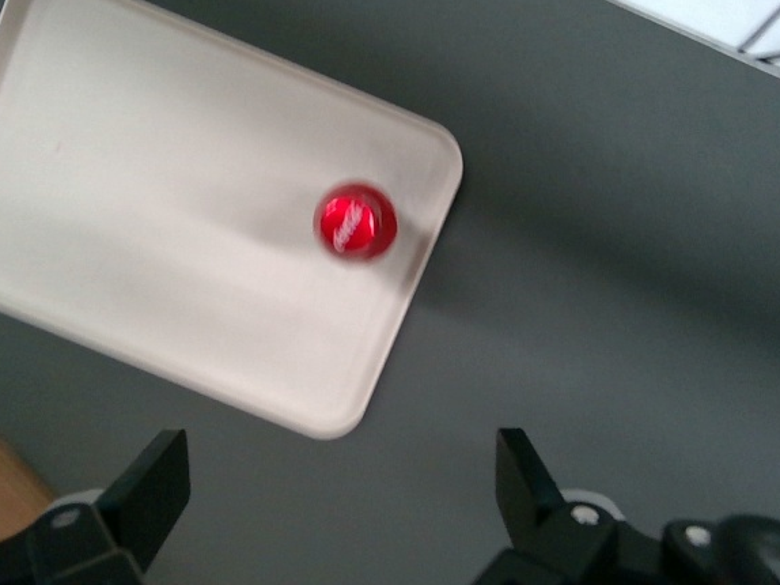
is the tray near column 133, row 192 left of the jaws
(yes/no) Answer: Yes
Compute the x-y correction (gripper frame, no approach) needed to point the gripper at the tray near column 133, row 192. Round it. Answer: 18 centimetres to the left / 7 centimetres up
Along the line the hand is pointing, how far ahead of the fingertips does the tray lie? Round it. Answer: 28 centimetres
